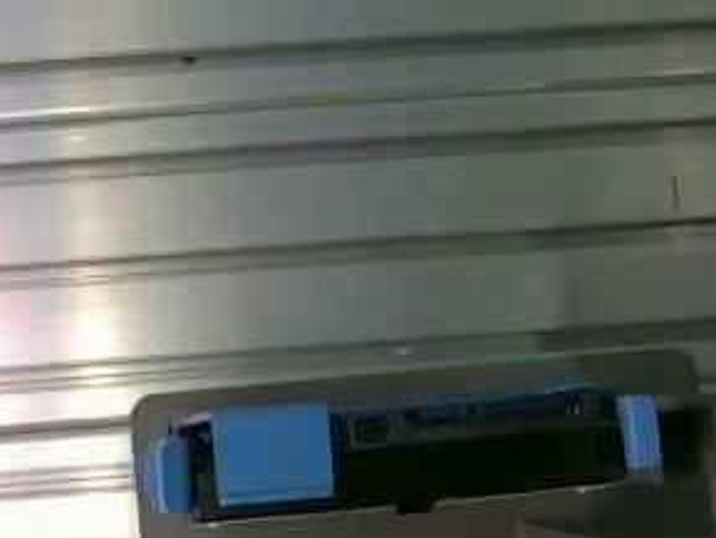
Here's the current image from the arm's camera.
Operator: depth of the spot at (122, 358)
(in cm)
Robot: Looks like 37.0cm.
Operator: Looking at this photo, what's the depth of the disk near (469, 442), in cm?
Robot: The disk near (469, 442) sits about 22.5cm away.
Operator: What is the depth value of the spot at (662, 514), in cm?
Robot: I'd say 37.9cm.
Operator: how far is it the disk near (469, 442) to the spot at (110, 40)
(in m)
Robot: The distance is about 0.245m.
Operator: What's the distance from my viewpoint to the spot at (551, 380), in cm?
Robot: The depth is 38.2cm.
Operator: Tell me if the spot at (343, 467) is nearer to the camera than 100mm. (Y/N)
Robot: N
